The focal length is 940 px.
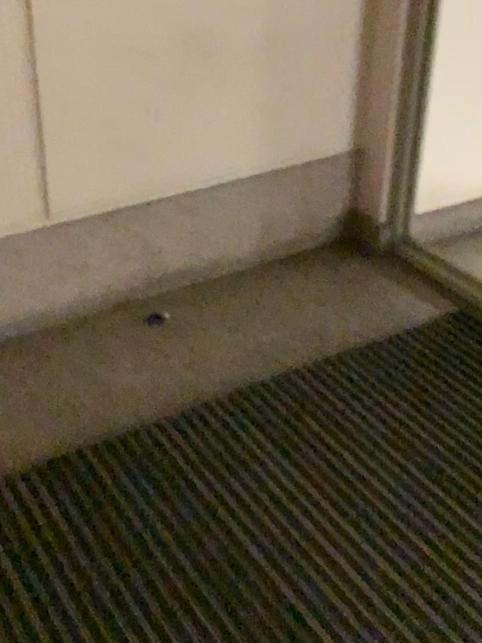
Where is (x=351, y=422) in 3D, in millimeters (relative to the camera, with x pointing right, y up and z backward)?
(249, -226, -2164)

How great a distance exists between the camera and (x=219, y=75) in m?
2.38

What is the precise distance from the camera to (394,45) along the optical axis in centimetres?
255

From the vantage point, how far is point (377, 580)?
179 cm

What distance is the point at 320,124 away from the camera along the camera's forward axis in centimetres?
263

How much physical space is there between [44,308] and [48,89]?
1.92ft

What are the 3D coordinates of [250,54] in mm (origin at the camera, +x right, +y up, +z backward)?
(25, 694, -2394)

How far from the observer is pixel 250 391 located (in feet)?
7.38

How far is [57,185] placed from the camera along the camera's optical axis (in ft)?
7.48

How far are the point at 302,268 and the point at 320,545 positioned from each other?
1.06 m

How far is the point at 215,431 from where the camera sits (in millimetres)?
2125

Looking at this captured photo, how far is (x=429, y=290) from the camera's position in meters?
2.64

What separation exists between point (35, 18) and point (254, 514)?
45.8 inches

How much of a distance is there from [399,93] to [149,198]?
774mm

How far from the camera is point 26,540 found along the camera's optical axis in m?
1.84

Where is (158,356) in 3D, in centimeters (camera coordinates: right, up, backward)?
(-21, -9, -236)
